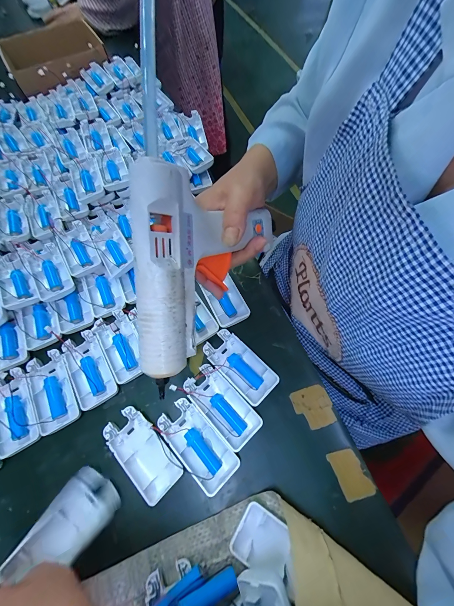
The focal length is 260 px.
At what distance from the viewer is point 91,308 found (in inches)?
13.72

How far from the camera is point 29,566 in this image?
22.2cm

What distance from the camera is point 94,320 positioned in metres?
0.35

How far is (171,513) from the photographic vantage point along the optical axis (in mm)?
263

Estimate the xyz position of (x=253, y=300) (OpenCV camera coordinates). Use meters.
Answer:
(0.036, -0.004, 0.352)

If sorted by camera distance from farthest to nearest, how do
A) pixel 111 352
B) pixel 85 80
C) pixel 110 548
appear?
pixel 85 80 → pixel 111 352 → pixel 110 548

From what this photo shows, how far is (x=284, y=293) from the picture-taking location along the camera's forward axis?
383mm

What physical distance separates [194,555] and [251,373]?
0.18 meters

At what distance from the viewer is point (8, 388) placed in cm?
31.2

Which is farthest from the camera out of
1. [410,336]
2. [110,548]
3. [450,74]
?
[110,548]

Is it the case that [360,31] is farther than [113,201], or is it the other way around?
[113,201]

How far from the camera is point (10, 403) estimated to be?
303 millimetres

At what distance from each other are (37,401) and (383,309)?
37.1 cm

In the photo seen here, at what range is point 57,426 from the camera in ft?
0.95

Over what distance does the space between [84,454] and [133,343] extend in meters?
0.13

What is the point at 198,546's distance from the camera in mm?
251

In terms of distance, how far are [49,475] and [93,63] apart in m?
0.79

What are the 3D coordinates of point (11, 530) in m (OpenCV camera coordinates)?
(-0.219, 0.231, 0.260)

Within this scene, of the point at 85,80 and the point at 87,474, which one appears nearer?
the point at 87,474

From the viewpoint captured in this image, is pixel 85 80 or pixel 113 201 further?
pixel 85 80

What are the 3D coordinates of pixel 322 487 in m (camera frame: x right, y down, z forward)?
(0.100, 0.193, 0.268)

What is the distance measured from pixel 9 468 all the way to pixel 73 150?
47.9 centimetres

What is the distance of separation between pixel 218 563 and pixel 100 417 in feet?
0.63
